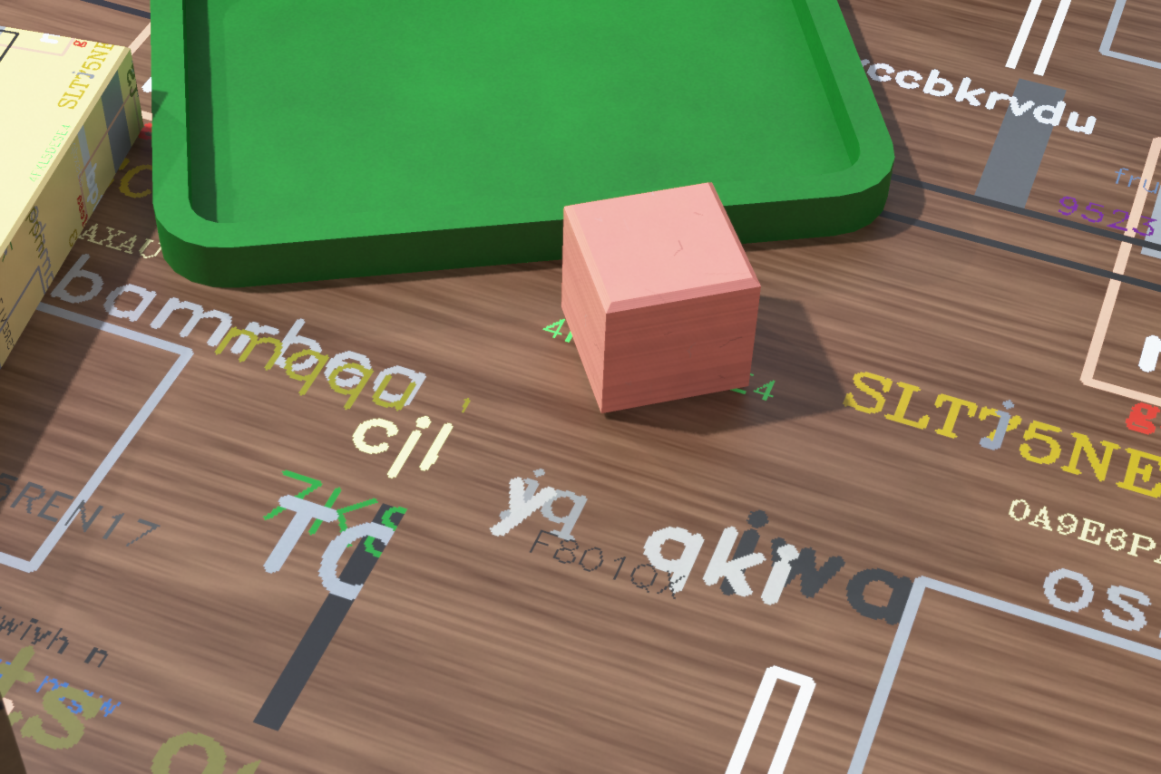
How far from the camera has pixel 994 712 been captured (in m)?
0.343

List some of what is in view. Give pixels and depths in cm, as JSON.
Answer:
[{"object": "block", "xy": [658, 296], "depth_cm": 36.8}]

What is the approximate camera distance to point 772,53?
1.505 ft

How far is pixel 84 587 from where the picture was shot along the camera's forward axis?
35.6cm

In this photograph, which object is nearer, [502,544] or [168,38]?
[502,544]

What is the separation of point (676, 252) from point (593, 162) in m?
0.063

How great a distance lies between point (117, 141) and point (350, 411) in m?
0.088

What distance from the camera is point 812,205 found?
415 mm

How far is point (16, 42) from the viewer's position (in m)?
0.424

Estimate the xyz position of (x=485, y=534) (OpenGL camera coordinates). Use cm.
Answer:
(-1.7, -2.7, -36.7)

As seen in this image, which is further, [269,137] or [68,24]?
[68,24]

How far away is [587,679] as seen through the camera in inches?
13.61

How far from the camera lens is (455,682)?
1.131 ft

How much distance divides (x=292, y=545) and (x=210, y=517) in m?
0.016

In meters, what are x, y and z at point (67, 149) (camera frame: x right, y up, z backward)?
(-0.101, 0.047, -0.402)

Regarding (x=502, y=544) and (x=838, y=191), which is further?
(x=838, y=191)

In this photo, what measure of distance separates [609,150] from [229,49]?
0.091 m

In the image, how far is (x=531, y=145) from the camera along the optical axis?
0.435 m
